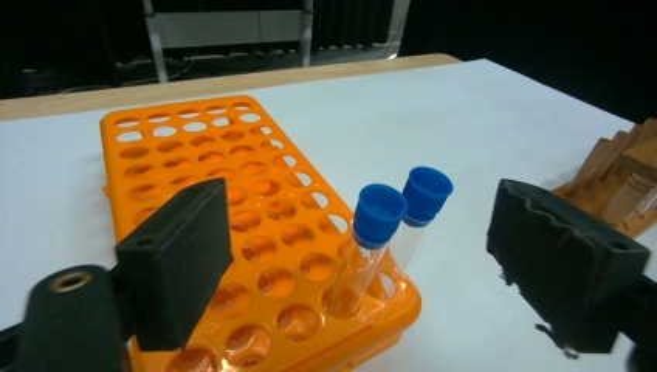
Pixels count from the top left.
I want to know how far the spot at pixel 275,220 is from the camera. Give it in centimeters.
19.4 cm.
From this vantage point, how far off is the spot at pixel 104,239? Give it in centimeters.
22.8 cm.
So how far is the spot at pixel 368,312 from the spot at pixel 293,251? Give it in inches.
1.9 in.
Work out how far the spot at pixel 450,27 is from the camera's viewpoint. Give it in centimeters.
133.6 cm.
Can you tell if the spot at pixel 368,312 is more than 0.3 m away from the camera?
No.
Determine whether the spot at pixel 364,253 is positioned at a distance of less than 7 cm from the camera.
No.
